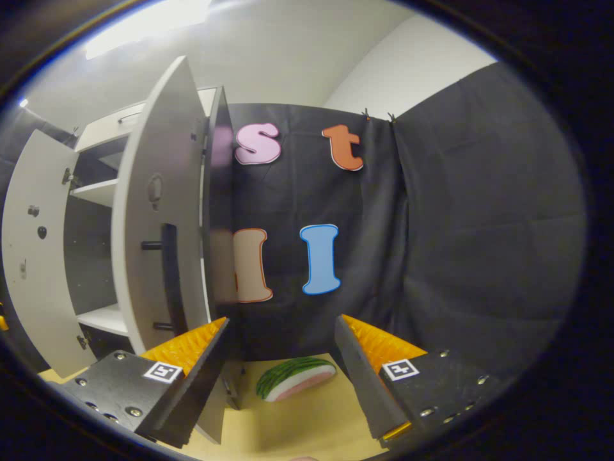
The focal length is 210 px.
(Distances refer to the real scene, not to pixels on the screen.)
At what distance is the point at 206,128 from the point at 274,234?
0.486 meters

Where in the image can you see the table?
(307,422)

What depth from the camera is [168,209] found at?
0.223 meters

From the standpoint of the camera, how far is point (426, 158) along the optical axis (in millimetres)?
793

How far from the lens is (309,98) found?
1974mm

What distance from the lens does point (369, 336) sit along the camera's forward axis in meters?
0.113

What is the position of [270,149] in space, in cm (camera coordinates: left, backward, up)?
(14.1, -78.1, 38.2)

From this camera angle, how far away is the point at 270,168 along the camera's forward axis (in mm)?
773

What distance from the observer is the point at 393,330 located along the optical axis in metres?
0.873

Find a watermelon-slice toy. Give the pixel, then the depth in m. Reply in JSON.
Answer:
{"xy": [296, 377], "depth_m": 0.470}

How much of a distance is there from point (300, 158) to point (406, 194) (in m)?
0.551

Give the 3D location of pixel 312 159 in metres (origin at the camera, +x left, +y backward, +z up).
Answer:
(-0.029, -0.829, 0.344)

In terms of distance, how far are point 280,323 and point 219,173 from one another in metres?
0.659

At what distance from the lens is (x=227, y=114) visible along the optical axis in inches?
21.31

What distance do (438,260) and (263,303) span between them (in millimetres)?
746

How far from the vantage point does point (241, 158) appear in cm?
74.5

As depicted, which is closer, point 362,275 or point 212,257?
point 212,257

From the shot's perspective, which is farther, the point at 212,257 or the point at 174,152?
the point at 212,257
